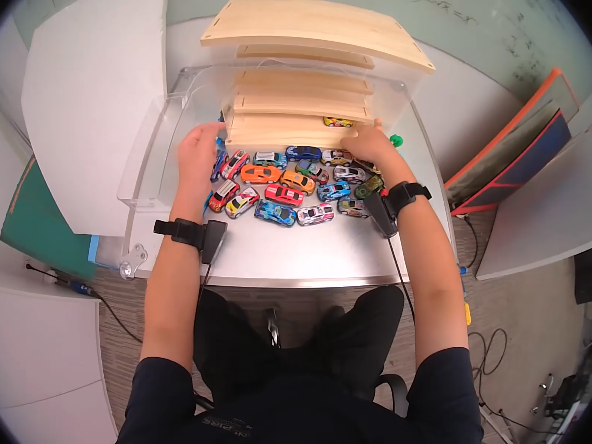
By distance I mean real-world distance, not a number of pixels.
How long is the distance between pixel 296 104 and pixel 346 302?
0.932 m

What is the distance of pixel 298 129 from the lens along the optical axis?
17.82 inches

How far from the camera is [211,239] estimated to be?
334 mm

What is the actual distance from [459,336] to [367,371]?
0.358 meters

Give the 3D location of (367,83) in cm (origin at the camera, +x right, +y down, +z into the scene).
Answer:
(16.1, -30.8, 42.2)

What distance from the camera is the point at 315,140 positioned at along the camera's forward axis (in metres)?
0.447

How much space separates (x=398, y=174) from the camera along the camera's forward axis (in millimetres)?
318

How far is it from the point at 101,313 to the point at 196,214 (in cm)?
122.9

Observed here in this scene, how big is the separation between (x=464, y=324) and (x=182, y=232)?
0.422 metres

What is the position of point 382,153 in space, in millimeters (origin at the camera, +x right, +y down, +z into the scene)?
(138, -108, 332)

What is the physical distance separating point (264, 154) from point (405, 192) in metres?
0.257

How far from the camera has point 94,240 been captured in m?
0.807

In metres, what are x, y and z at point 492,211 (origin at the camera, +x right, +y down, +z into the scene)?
(1.613, -0.087, 1.334)

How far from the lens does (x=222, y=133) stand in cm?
42.7

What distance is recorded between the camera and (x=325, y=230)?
1.338 feet

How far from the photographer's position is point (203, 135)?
313mm

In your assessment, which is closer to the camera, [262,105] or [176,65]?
[262,105]

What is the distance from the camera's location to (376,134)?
14.20 inches

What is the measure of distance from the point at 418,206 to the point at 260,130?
33.7 centimetres
